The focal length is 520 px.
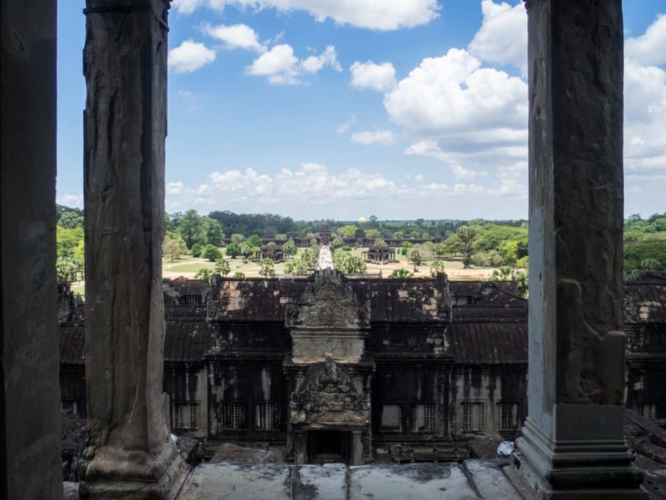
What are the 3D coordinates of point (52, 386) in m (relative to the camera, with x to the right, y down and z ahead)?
(-1.53, 0.74, 2.82)

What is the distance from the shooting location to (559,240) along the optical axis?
3.62 meters

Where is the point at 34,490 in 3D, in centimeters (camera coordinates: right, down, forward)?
(-155, 125, 270)

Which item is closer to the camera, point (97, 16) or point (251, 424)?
point (97, 16)

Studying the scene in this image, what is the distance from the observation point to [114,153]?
3893 millimetres

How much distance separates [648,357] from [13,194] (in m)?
17.5

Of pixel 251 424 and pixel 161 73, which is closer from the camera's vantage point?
pixel 161 73

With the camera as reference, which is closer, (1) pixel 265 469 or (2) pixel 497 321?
(1) pixel 265 469

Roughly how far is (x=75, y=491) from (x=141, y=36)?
3408 millimetres

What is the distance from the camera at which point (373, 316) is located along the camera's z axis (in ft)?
51.7

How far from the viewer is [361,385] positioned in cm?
1445

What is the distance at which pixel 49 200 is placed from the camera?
2852mm

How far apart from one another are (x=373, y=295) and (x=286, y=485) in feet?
41.0

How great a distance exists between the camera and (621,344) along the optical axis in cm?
360

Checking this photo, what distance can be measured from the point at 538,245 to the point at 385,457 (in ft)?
40.7

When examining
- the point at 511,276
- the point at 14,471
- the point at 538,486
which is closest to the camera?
the point at 14,471

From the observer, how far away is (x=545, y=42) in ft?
12.3

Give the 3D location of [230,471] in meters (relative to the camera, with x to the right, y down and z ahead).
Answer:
(-0.82, 1.77, 4.14)

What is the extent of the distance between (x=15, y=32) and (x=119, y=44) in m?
1.38

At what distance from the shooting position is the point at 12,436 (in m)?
2.55

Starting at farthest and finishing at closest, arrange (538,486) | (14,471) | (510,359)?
(510,359), (538,486), (14,471)

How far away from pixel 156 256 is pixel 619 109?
356cm

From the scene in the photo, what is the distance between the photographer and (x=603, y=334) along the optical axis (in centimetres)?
362
